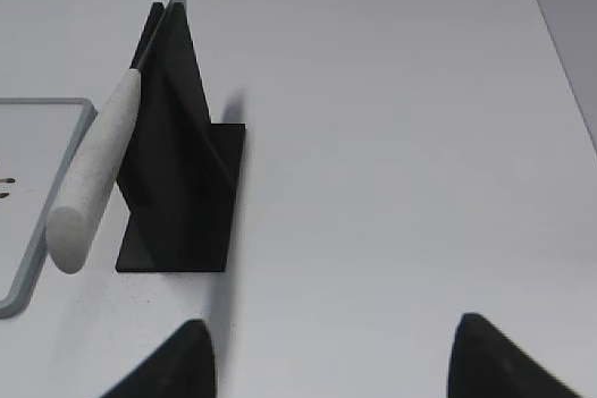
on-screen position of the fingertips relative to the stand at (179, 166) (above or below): below
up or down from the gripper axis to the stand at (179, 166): down
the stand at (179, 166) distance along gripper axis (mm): 276
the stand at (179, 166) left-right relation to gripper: left
